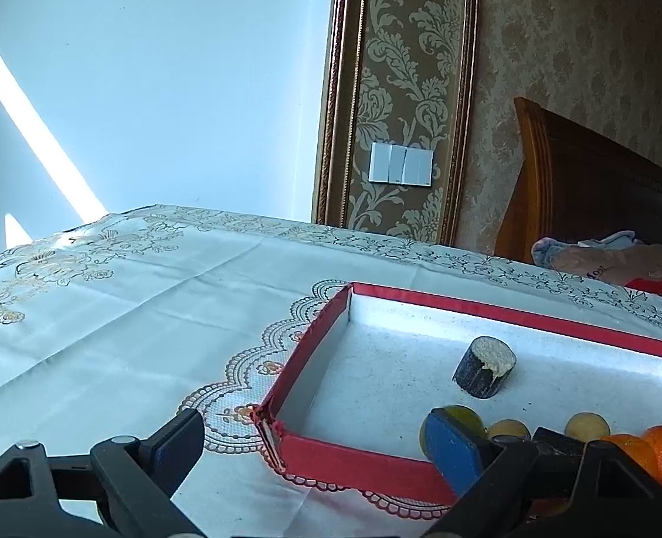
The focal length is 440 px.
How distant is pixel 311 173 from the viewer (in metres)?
0.923

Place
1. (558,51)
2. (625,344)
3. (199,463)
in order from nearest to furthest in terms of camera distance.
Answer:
(199,463) → (625,344) → (558,51)

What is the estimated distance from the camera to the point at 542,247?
1130 millimetres

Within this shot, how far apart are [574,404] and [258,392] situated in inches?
8.80

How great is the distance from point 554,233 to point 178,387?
1.234 metres

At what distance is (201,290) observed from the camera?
40.2 cm

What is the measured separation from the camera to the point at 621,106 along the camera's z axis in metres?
1.483

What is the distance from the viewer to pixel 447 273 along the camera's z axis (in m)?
0.535

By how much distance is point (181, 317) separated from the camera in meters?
0.344

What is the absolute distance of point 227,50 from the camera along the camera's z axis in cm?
81.2

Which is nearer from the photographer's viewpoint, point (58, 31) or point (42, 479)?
point (42, 479)

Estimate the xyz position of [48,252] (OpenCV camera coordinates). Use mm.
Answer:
(-347, -28, 464)

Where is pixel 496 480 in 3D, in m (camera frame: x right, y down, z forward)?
(0.034, 0.042, 0.078)

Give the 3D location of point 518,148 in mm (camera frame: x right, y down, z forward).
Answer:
(576, -381, 1241)

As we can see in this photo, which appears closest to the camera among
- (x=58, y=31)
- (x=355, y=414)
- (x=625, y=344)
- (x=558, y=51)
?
(x=355, y=414)

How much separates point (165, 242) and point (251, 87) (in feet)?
1.545

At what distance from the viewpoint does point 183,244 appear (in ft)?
1.764

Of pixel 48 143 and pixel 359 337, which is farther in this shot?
pixel 48 143

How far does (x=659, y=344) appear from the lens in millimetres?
314

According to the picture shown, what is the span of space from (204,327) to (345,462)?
19.0 centimetres

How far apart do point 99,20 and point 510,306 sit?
88.3 centimetres

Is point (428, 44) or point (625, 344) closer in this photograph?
point (625, 344)

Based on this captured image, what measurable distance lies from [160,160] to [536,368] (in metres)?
0.787
